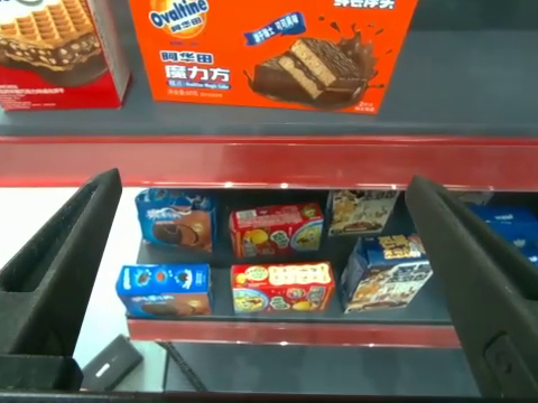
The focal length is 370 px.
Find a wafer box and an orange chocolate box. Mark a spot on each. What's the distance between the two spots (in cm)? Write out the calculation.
Wafer box: pixel (38, 50), depth ≈ 22.3 cm
Orange chocolate box: pixel (268, 56), depth ≈ 21.7 cm
Gap in the image plane ≈ 13.9 cm
Depth gap = 22.3 - 21.7 = 0.6 cm
Distance = √(gap in the image plane² + depth gap²) = √(13.9² + 0.6²) = 13.9 cm
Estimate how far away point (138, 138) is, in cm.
24.8
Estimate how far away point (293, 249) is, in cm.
60.9
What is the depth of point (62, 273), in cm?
8.5
